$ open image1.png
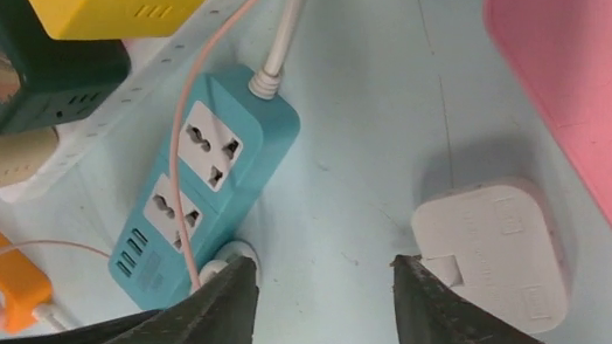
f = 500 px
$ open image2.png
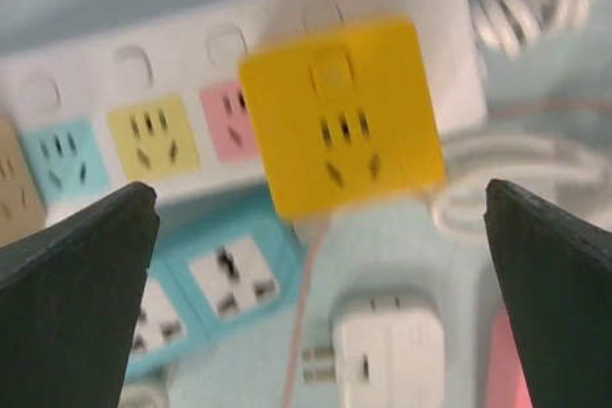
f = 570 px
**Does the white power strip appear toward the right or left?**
left

